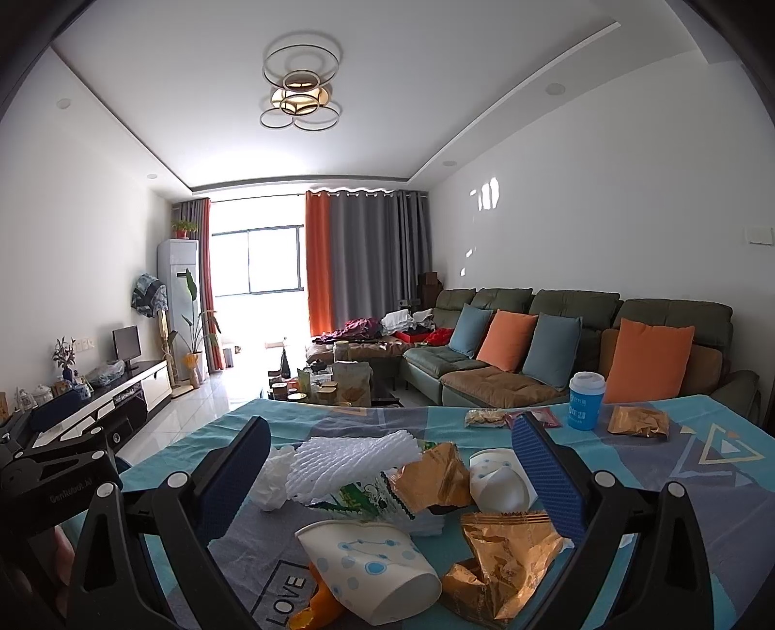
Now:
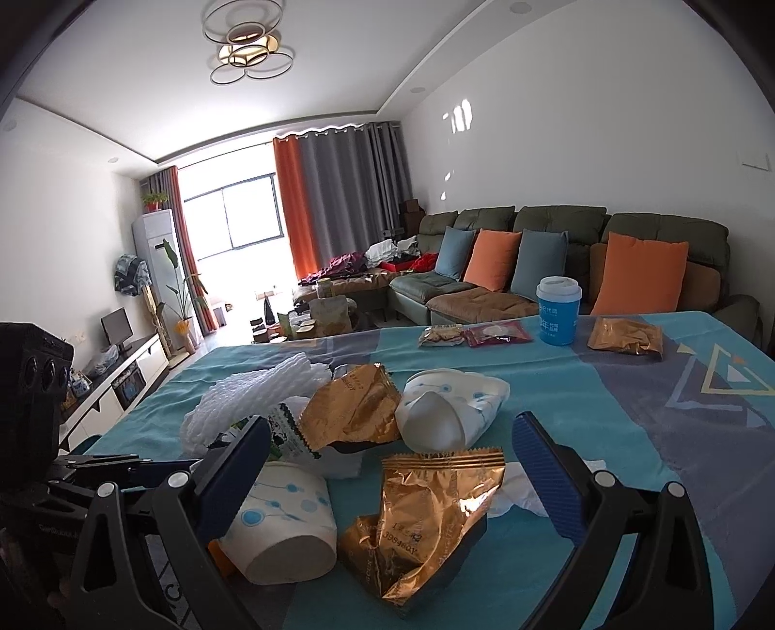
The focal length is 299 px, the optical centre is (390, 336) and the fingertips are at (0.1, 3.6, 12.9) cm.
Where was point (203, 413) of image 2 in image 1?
[308, 474]
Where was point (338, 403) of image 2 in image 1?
[428, 474]
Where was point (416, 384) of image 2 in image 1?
[481, 460]
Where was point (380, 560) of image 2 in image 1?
[491, 592]
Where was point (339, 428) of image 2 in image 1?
[434, 494]
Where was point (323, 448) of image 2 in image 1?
[421, 510]
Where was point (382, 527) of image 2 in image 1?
[483, 568]
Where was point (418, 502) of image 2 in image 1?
[503, 549]
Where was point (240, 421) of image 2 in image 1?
[347, 485]
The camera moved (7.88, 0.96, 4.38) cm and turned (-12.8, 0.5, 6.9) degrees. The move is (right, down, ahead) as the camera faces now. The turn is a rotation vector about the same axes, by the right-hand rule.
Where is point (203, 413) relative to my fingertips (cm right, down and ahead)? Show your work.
In image 1: (308, 474)
Lens distortion: too large to triangulate
Depth by eye ~ 20.4 cm
Right of the camera ~ -15.3 cm
Down from the camera ~ 6.3 cm
Offset = (right, down, depth) - fingertips = (-15.3, 6.3, 20.4) - (0.1, 3.6, 12.9) = (-15.4, 2.7, 7.5) cm
Between the fingers? no
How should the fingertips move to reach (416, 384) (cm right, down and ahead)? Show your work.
In image 1: (481, 460)
Lens distortion: too large to triangulate
Depth by eye ~ 24.8 cm
Right of the camera = (x - centre x) * depth / focal length = (416 - 390) * 24.8 / 299 = 2.2 cm
Down from the camera = (y - centre y) * depth / focal length = (384 - 336) * 24.8 / 299 = 4.0 cm
Offset = (right, down, depth) - fingertips = (2.2, 4.0, 24.8) - (0.1, 3.6, 12.9) = (2.1, 0.4, 11.9) cm
Between the fingers? no
